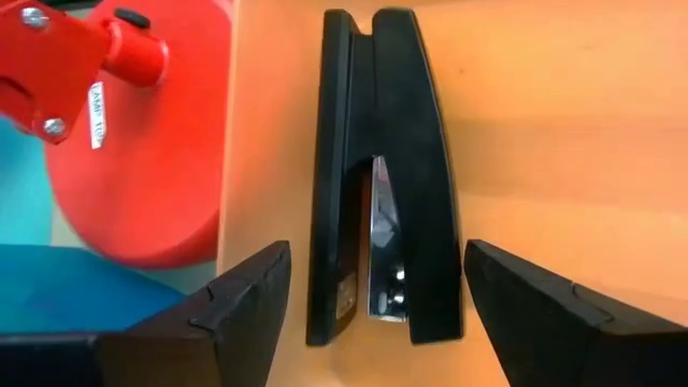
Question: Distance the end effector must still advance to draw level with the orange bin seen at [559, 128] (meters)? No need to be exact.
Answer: approximately 0.03 meters

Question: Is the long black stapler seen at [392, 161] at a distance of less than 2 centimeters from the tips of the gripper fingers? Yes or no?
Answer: no

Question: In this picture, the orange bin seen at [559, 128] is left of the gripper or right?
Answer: right

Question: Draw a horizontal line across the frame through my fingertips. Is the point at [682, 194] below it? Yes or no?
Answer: no

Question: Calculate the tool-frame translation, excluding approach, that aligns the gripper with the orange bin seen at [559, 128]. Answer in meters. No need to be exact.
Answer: 0.06 meters right and 0.03 meters up

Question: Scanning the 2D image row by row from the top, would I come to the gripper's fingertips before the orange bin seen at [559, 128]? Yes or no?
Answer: no

